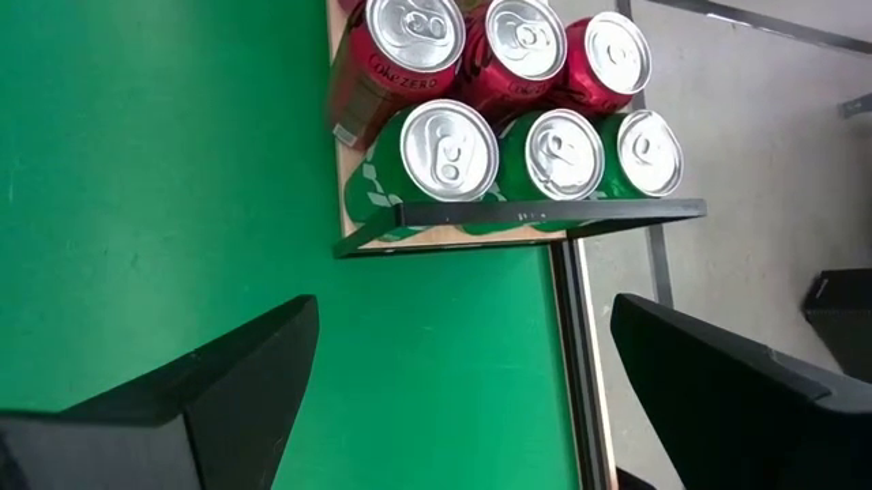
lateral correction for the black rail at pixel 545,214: Right.
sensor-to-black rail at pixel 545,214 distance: 227 millimeters.
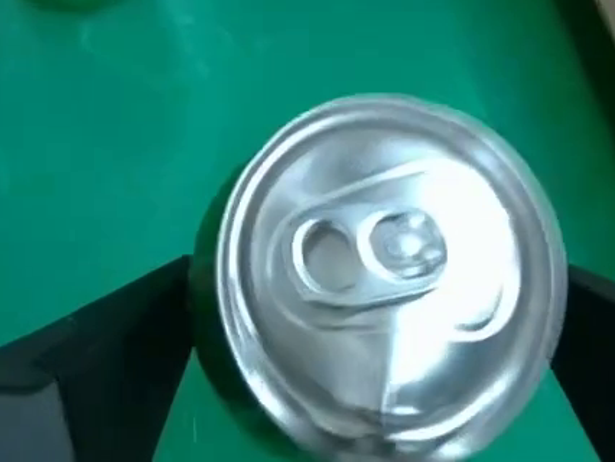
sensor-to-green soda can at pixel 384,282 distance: 71 millimeters.
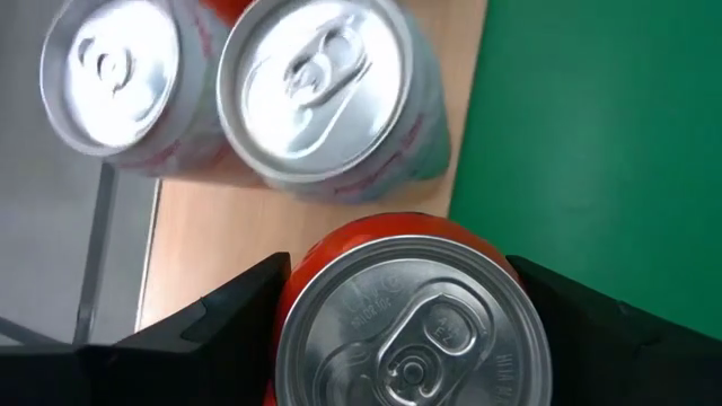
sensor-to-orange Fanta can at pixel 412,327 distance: 75 millimeters.
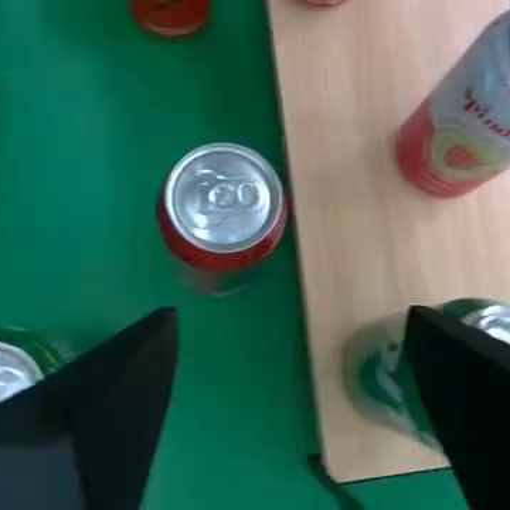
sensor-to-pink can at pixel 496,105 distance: 214 millimeters.
